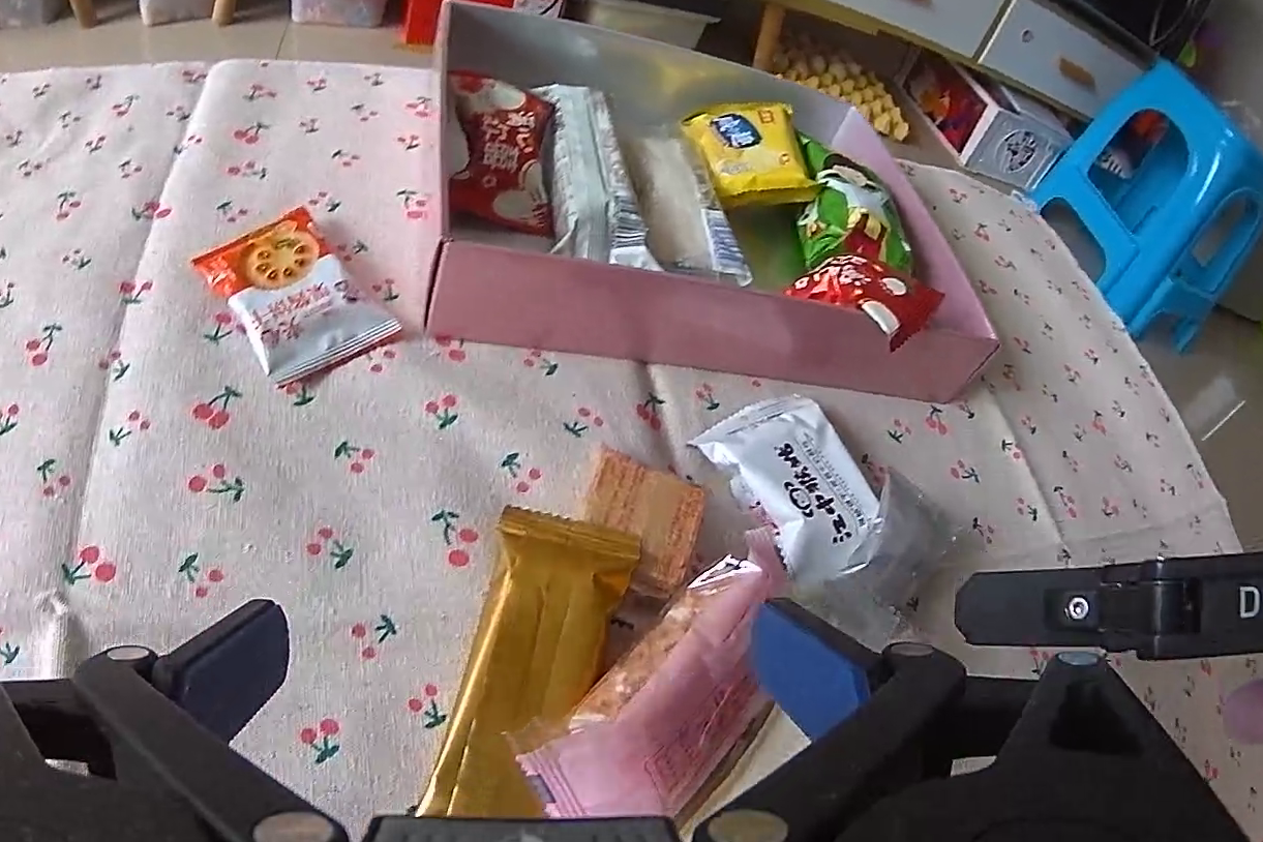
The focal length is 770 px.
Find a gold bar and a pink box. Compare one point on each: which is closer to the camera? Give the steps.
Gold bar: at (537, 657), depth ≈ 19.1 cm
Pink box: at (692, 336), depth ≈ 28.0 cm
Comparison: 19.1 < 28.0
Answer: gold bar
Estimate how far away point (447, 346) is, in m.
0.273
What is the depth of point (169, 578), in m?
0.202
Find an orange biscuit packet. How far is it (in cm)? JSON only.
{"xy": [294, 295], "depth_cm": 25.9}
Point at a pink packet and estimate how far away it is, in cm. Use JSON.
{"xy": [661, 709], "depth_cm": 17.2}
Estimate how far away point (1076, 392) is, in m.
0.368
